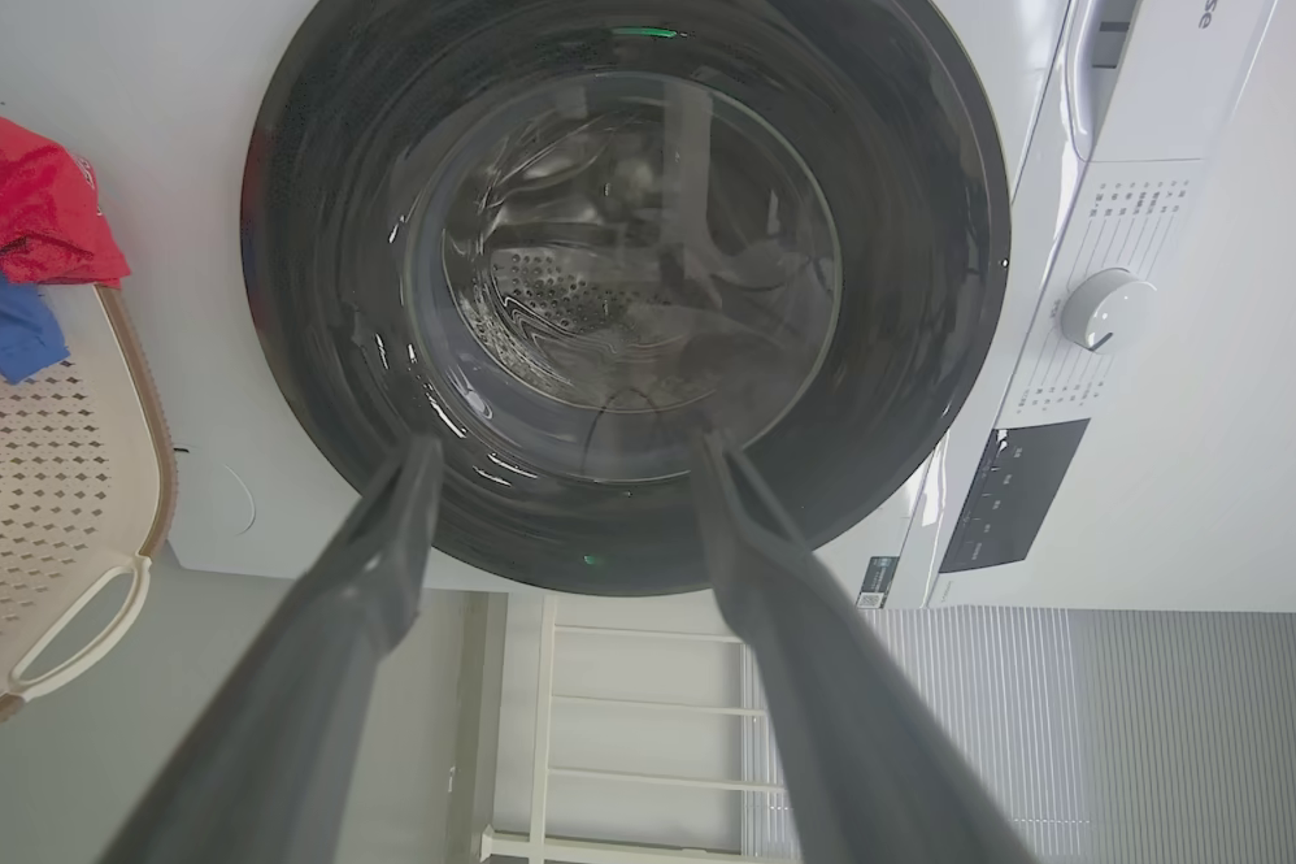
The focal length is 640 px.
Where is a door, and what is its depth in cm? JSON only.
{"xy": [312, 285], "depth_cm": 42.6}
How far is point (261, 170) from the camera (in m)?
0.392
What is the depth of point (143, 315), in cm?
49.7
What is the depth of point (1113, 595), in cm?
61.1
